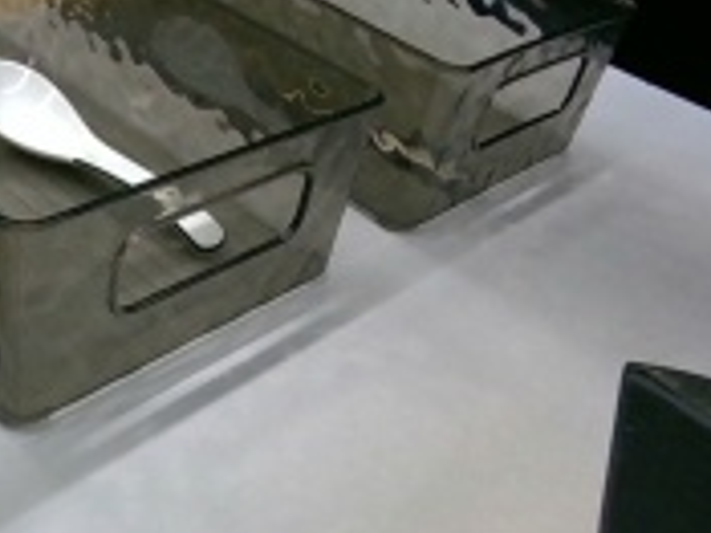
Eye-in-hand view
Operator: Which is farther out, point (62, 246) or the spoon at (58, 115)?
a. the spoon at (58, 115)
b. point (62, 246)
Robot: a
